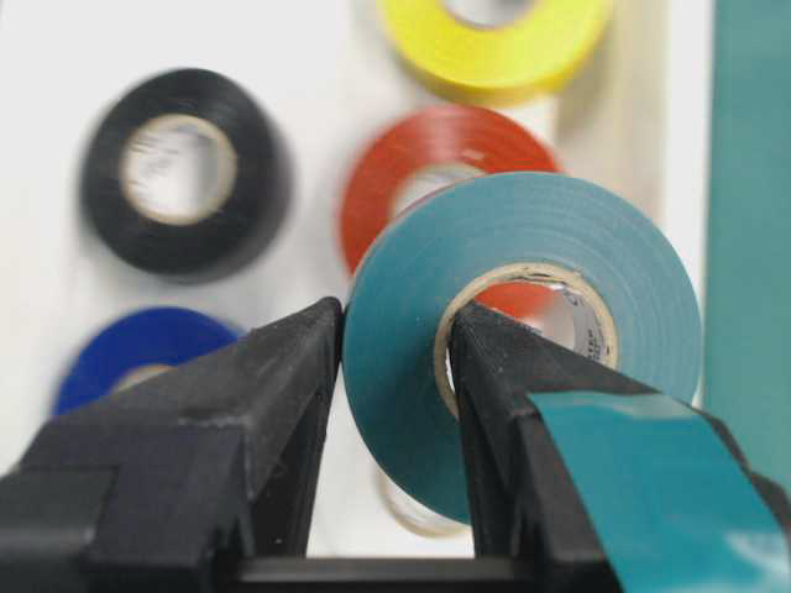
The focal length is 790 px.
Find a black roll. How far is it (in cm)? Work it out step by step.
Location: (187, 168)
Edge pixels: (117, 104), (254, 255)
Size in the image = √((254 - 117)² + (255 - 104)²) = 204 px
Physical size ≈ 6.8 cm
Depth = focal length × physical size / size in the image = 790 × 6.8 / 204 = 26.3 cm
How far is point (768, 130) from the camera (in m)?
0.252
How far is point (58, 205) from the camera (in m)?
0.278
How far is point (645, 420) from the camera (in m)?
0.082
